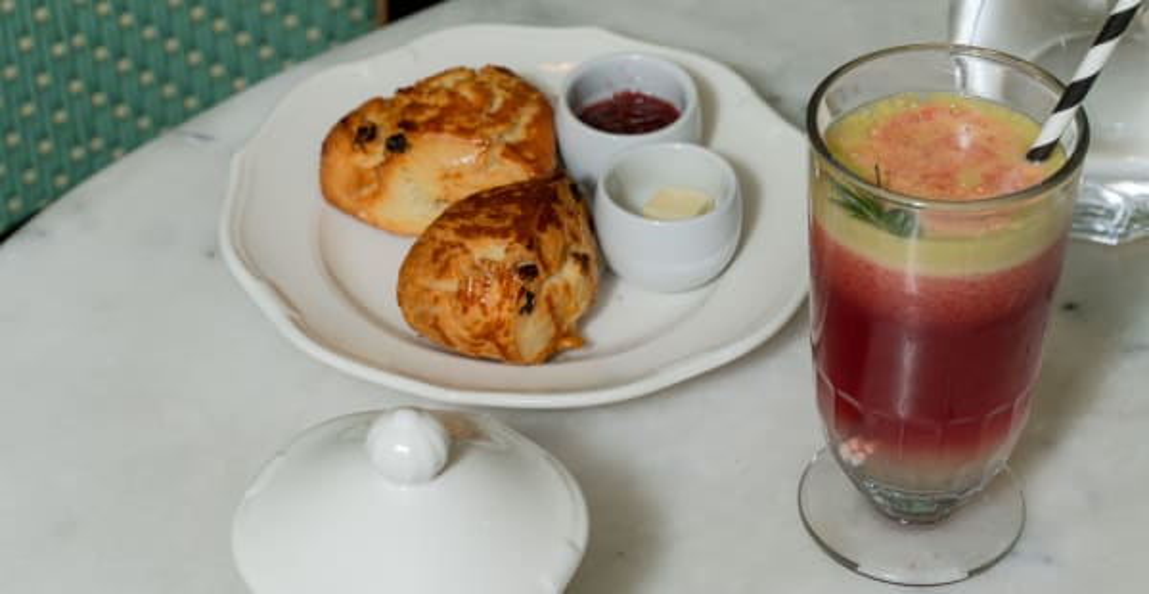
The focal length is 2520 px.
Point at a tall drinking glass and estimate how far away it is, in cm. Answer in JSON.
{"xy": [929, 301], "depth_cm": 77.2}
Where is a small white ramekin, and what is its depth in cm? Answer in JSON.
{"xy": [667, 238], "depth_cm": 94.5}
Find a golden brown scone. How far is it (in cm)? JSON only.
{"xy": [437, 146], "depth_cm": 99.0}
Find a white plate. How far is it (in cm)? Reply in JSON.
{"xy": [364, 261], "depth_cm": 98.9}
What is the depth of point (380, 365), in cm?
91.3
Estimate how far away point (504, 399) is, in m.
0.882
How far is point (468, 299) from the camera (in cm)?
91.9
